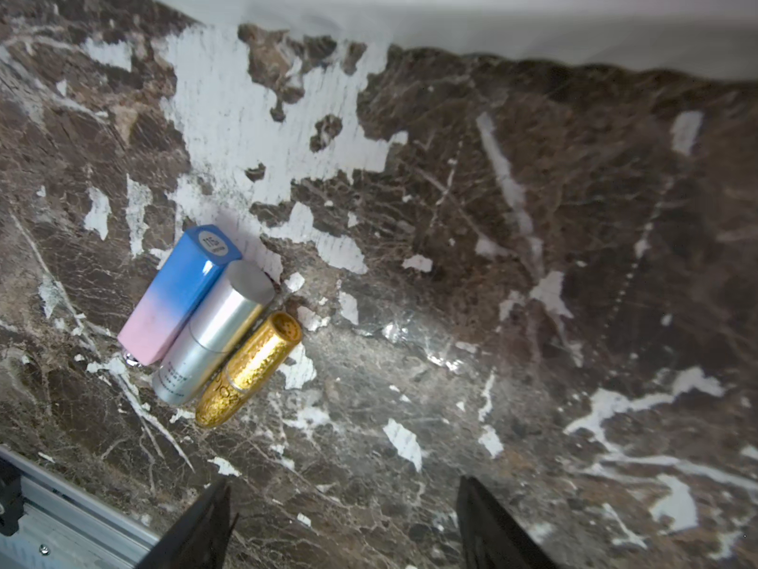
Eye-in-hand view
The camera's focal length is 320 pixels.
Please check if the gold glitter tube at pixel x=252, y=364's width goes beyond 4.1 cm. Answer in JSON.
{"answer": false}

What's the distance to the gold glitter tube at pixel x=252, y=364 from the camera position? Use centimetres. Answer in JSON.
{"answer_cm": 13.9}

